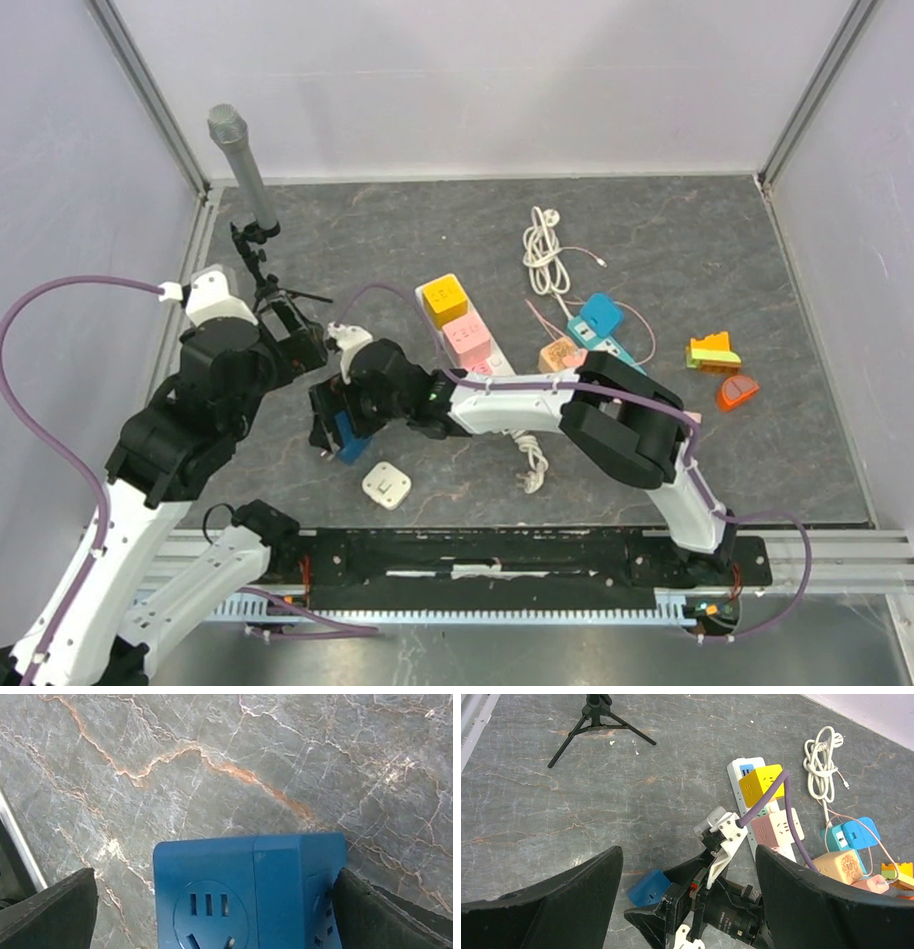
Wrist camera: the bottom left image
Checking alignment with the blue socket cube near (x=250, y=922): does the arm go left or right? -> right
